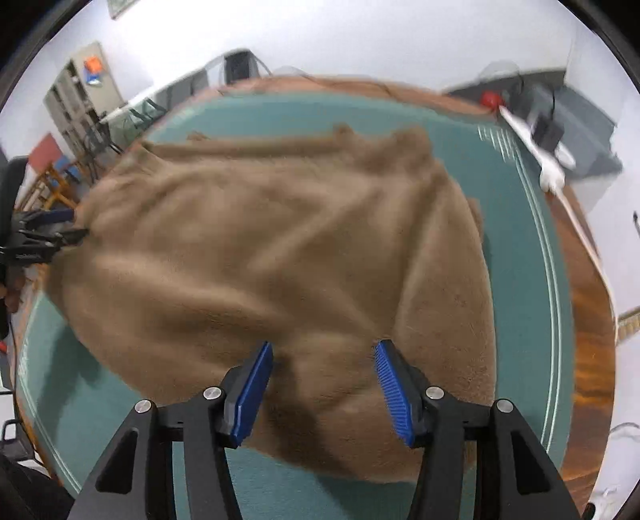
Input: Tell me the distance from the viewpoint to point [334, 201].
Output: Depth: 16.5 centimetres.
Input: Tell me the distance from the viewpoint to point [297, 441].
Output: Depth: 10.5 centimetres.
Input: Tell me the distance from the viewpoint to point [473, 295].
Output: Depth: 12.4 centimetres.
